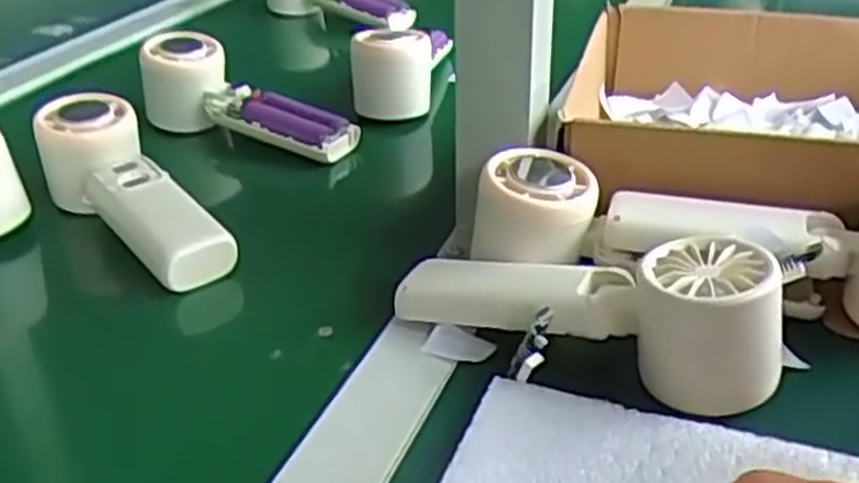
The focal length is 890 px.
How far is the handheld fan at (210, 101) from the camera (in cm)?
61.7
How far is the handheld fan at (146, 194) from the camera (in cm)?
50.5
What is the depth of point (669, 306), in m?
0.351
